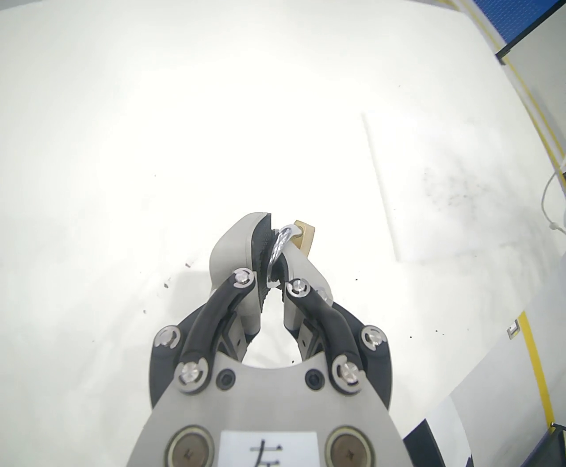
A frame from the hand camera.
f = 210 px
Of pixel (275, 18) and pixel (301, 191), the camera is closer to pixel (301, 191).
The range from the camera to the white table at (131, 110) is 19.5 cm.
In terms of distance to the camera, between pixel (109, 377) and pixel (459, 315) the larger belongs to pixel (459, 315).
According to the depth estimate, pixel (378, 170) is 25.8 cm from the camera.
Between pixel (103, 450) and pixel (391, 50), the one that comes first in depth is pixel (103, 450).
